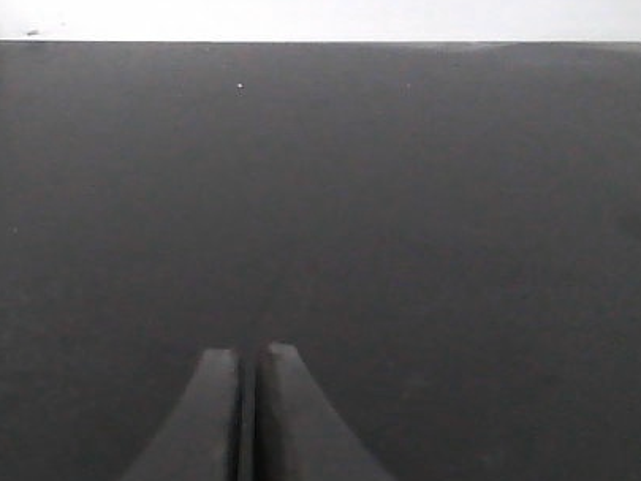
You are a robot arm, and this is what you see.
- How far does the spot at (328,260) lie from the point of view of this shot? In millimeters, please. Use a full sentence.
- The spot at (328,260) is at a depth of 481 millimetres.
- Can you tell how far the spot at (38,62) is from the camera? In millimeters, please. Use a full sentence.
- The spot at (38,62) lies at roughly 748 millimetres from the camera.
- Please report the distance between the lens and the spot at (21,135). In millimeters, please. Use a full sentence.
- The range from the camera to the spot at (21,135) is 608 millimetres.
- What's the camera's distance to the spot at (573,241)? In millimeters, please. Use a full sentence.
- The depth of the spot at (573,241) is 519 millimetres.
- Check if the spot at (404,144) is closer to camera than the spot at (567,24).
- yes
- Would you say the spot at (551,46) sits under 1900 millimetres away from the camera?
- yes
- what's the real distance the spot at (21,135) to the spot at (38,62)
In millimeters, please. Use a full sentence.
- Measured in 3D, the distance from the spot at (21,135) to the spot at (38,62) is 171 millimetres.
